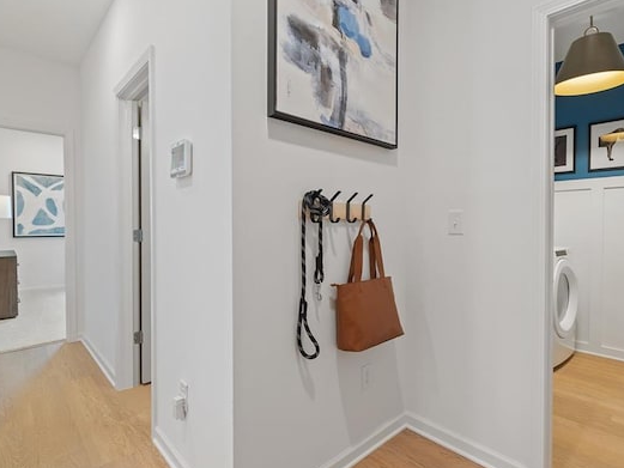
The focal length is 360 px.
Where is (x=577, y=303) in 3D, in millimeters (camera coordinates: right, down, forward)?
(2336, 608, 3026)

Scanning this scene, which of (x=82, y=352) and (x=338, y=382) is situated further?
(x=82, y=352)

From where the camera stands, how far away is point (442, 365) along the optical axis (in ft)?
6.13

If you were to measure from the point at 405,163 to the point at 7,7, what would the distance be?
3135 mm

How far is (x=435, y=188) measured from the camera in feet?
6.16

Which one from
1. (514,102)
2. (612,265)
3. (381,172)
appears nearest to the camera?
(514,102)

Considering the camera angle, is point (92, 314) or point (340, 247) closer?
point (340, 247)

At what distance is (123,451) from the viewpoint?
1864mm

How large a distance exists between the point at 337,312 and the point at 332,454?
2.14 ft

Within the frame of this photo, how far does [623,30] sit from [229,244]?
11.6 ft

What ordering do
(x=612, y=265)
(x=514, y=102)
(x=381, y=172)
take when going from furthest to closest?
(x=612, y=265)
(x=381, y=172)
(x=514, y=102)

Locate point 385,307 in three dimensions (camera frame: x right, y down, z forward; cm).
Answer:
(35, 34, 167)

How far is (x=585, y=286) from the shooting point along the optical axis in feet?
10.2

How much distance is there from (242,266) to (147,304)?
5.55 ft

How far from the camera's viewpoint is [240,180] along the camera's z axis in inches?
51.1

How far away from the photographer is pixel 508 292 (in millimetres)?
1610

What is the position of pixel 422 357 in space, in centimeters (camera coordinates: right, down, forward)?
(61, 68, 196)

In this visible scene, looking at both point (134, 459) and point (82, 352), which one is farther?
point (82, 352)

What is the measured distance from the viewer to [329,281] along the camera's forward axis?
1.62 meters

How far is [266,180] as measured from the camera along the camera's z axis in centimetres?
138

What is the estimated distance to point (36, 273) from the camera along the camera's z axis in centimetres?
630

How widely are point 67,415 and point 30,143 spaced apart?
18.3 feet

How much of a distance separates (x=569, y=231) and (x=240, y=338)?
10.6 ft
